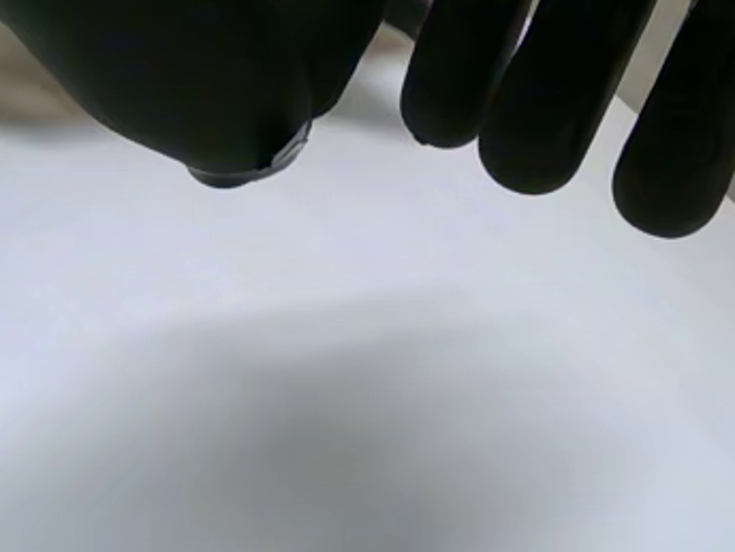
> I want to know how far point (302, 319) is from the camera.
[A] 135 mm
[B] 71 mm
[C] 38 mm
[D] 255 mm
[D]
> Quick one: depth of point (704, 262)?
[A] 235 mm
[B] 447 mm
[B]
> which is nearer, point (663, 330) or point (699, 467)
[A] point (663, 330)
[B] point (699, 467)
[B]
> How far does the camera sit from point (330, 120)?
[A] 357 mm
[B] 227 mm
[A]
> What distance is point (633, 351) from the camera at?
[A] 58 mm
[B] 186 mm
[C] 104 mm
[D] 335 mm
[D]
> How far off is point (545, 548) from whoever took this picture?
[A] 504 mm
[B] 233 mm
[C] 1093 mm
[B]
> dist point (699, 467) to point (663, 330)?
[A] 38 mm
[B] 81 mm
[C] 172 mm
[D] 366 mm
[B]
